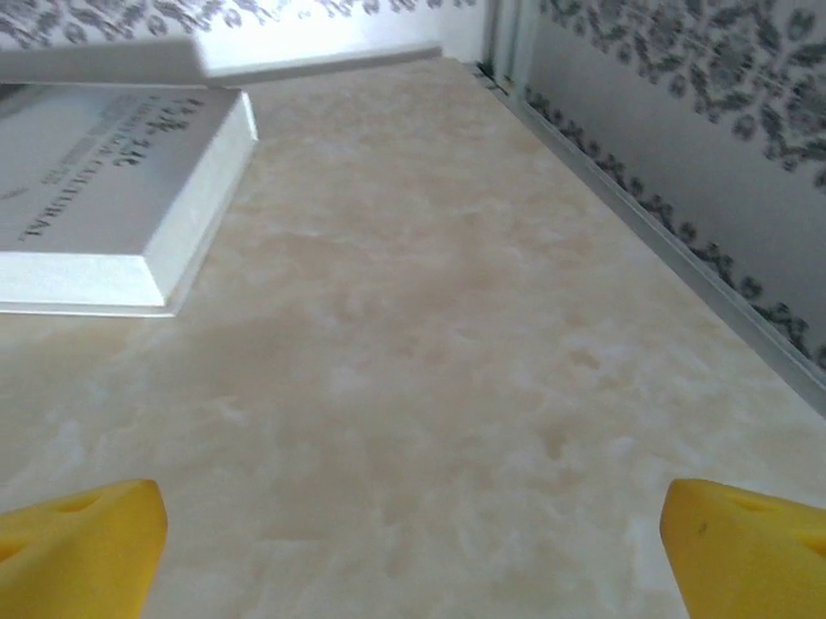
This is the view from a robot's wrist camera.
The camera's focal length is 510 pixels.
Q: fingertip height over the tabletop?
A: about 0.093 metres
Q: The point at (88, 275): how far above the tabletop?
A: about 0.028 metres
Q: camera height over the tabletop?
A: about 0.186 metres
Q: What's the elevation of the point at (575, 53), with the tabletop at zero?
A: about 0.024 metres
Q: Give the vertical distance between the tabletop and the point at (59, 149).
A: about 0.041 metres
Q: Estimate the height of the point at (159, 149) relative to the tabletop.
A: about 0.041 metres
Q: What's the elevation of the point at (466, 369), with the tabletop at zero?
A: about 0.000 metres
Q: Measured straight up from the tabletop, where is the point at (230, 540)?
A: about 0.000 metres
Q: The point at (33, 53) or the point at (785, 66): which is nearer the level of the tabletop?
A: the point at (33, 53)
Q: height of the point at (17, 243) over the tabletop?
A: about 0.041 metres
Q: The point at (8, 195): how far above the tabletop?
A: about 0.041 metres
